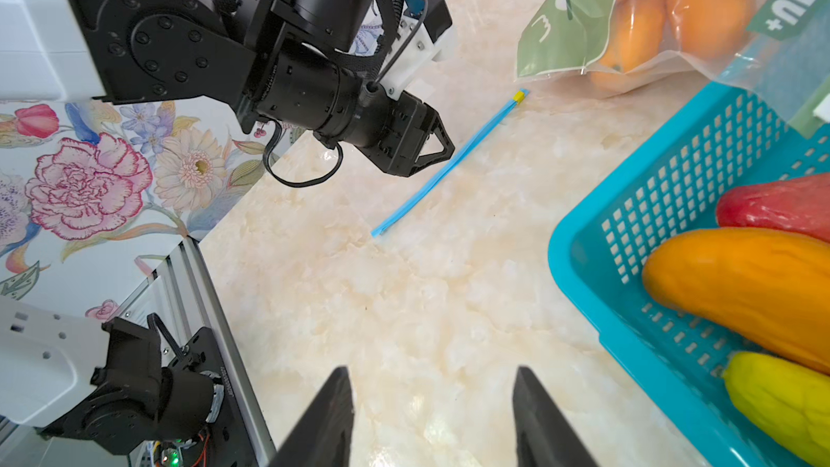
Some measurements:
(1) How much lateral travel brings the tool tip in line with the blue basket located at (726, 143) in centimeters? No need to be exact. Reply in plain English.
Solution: The horizontal offset in the image from the tool tip to the blue basket is 21 cm to the right.
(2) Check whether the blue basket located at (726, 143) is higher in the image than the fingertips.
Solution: Yes.
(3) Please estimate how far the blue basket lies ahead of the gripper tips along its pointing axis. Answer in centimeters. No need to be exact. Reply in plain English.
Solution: In the pointing direction, the distance still to close between the jaws and the blue basket is 19 cm.
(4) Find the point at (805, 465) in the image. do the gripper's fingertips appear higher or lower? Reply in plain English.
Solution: In the image, the gripper's fingertips appear higher than the point at (805, 465).
